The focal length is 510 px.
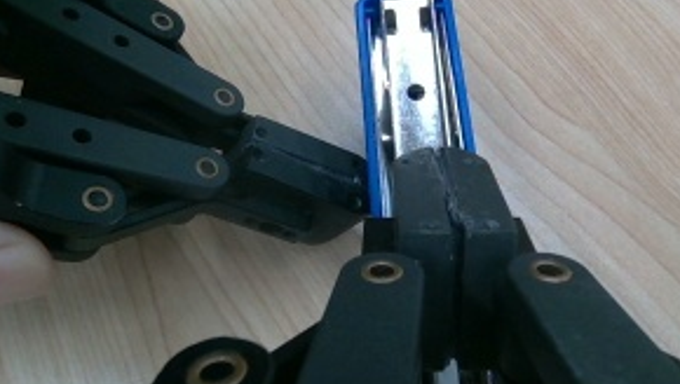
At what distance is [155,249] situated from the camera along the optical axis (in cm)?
15.6

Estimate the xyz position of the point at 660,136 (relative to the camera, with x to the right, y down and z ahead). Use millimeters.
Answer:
(104, -18, 154)

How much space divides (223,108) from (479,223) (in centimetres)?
5.2

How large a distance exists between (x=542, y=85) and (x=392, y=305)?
120mm

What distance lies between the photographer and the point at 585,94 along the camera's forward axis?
0.534 feet

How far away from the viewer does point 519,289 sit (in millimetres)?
80

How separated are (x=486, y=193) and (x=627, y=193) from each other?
0.253 feet

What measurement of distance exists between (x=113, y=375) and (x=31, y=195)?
8.4 centimetres

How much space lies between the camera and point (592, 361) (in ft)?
0.209

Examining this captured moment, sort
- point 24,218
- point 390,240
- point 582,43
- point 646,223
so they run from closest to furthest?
1. point 24,218
2. point 390,240
3. point 646,223
4. point 582,43

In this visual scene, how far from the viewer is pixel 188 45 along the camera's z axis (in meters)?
0.188

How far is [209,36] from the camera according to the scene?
188 millimetres

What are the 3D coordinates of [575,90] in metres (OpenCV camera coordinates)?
(0.080, -0.035, 0.164)

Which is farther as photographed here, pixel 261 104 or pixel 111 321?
pixel 261 104

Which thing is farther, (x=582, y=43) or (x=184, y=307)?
(x=582, y=43)

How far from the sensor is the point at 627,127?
0.156m

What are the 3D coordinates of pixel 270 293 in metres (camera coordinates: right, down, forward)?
(-0.019, 0.028, 0.147)

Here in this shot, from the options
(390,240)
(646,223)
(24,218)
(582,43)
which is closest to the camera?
(24,218)

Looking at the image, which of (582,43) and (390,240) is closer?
(390,240)

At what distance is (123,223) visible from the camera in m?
0.084

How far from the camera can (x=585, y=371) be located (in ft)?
0.204

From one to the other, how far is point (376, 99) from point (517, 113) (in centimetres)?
6.1
